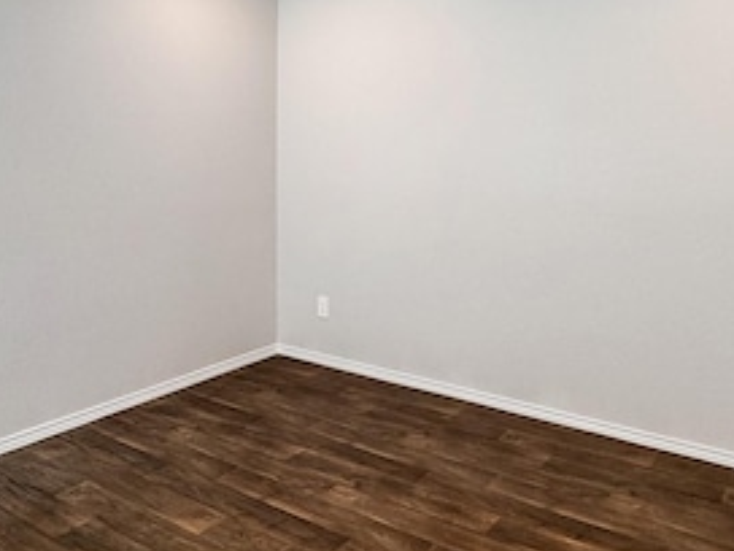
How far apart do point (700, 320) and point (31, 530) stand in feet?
9.26

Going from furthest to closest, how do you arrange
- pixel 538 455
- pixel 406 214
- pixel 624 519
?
1. pixel 406 214
2. pixel 538 455
3. pixel 624 519

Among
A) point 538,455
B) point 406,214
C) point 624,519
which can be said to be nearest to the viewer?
point 624,519

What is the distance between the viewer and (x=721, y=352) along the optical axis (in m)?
3.10

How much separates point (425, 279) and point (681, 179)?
1.40 m

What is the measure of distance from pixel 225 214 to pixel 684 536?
2.66m

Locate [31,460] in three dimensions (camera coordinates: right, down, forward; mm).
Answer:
(-1452, 764, 2966)

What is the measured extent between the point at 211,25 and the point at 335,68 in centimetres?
77

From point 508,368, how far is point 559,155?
1133 millimetres

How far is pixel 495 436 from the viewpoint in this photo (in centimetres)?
337

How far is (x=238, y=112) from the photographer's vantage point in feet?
12.7

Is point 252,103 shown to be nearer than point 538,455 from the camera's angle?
No

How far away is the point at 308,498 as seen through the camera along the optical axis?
2.76 metres

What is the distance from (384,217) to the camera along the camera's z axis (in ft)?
12.7

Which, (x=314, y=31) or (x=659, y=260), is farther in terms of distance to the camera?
(x=314, y=31)

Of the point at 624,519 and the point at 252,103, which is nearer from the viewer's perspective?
the point at 624,519

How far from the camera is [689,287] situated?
311 cm

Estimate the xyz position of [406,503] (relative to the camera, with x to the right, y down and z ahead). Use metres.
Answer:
(0.14, 0.84, 2.75)

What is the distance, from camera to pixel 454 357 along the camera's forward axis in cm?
380

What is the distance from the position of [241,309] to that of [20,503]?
1.73 m

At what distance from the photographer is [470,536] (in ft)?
8.42

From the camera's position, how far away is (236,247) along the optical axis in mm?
4021

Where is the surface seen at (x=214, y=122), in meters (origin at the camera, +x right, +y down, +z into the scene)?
(-0.88, -0.90, 3.73)
